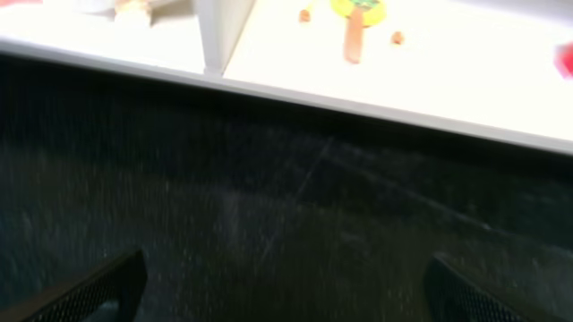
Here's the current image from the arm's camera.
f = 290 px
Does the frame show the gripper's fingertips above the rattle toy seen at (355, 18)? No
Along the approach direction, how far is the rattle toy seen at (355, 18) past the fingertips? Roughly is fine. 181 millimetres
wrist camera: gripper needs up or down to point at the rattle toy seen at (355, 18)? Up
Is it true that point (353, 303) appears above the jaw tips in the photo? No
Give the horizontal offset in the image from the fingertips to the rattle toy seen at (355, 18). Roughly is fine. Right: 51 millimetres
